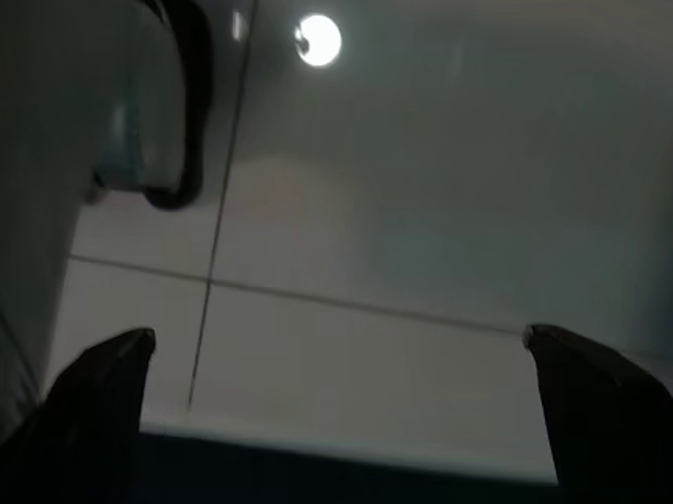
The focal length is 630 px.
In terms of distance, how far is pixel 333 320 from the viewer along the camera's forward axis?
0.657 metres

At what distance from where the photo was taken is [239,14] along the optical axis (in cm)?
54.0

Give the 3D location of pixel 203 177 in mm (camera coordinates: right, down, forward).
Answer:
(-125, -70, 587)

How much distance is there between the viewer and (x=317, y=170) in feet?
1.993

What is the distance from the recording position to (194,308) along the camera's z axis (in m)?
0.630

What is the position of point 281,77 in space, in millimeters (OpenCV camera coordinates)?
(-50, -157, 566)

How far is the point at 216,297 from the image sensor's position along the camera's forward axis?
2.067ft

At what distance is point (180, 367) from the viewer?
0.646 m

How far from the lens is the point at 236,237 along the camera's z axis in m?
0.617

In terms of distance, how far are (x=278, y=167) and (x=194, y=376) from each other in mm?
236

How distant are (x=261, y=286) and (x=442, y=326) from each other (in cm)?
19.6

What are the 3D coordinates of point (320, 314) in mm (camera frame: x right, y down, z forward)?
(-17, 64, 650)

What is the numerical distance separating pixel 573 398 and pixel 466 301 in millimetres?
578

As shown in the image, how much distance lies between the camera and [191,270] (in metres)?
0.614

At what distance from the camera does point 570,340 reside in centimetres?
10.4

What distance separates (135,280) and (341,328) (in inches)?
8.52
